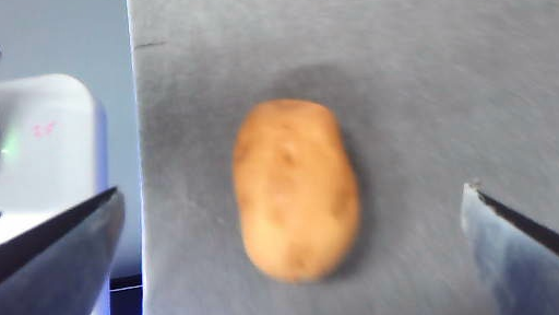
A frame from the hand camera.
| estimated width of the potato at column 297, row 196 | 6.1 cm. |
